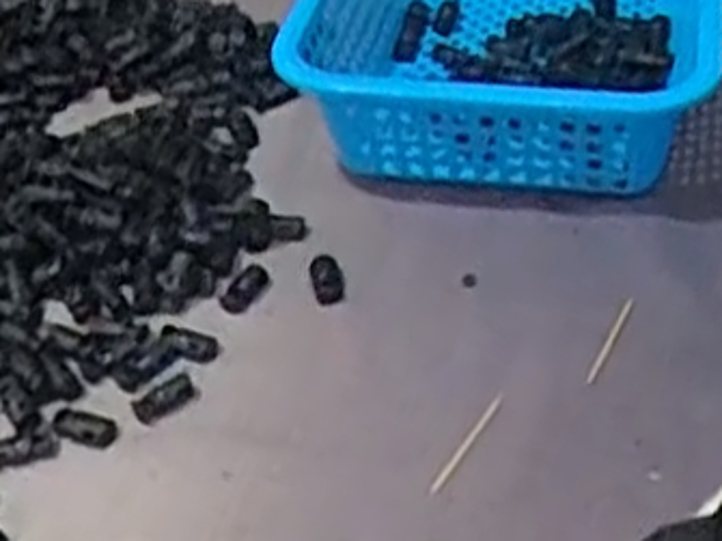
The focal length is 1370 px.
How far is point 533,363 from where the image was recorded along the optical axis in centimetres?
60.9

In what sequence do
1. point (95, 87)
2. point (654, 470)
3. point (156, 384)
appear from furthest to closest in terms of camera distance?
point (95, 87), point (156, 384), point (654, 470)

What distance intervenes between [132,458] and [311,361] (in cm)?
9.0

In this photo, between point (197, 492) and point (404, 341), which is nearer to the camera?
point (197, 492)

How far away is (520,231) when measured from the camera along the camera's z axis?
2.270 ft

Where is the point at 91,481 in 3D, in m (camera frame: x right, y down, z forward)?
(-0.110, 0.087, 0.580)

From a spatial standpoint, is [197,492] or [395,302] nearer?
[197,492]

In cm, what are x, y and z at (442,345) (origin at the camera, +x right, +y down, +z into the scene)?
(3.8, 3.5, 62.9)

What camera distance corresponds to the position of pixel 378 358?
2.049 feet

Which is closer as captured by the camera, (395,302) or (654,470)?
(654,470)

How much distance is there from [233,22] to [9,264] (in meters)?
0.227

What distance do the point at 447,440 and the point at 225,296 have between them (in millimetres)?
145

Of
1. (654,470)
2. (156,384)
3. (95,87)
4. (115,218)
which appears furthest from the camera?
(95,87)

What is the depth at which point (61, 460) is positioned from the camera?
0.589 metres

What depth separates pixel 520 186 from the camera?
0.702 metres

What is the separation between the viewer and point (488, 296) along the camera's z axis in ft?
2.124

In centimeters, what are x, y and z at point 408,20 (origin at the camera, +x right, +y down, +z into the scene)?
(2.9, -15.2, 82.5)

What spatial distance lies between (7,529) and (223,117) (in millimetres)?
297

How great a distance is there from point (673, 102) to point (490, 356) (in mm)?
148

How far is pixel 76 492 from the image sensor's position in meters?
0.577

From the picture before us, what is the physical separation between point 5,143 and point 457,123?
24.0 cm

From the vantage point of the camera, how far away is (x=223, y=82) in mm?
797

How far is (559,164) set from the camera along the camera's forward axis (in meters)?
0.685
